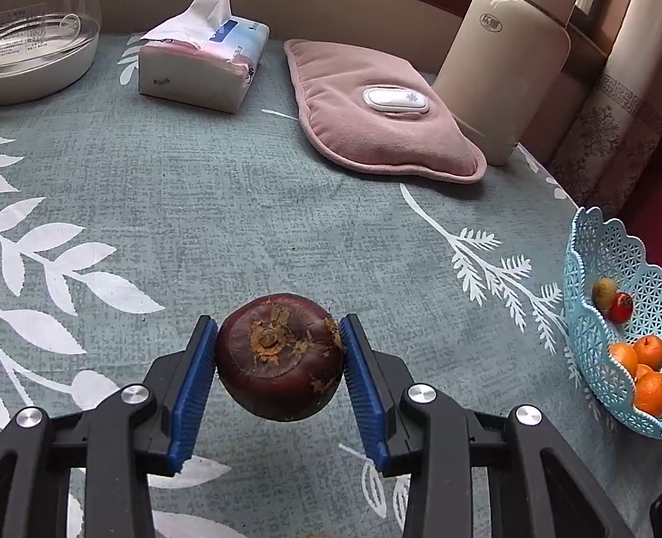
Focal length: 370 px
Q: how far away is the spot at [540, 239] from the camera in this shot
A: 30.9 cm
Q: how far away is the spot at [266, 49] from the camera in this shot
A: 38.1 cm
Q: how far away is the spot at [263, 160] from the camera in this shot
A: 23.7 cm
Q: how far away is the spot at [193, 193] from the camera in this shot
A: 20.2 cm
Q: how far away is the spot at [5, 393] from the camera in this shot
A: 10.2 cm
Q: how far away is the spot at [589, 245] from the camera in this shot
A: 28.1 cm
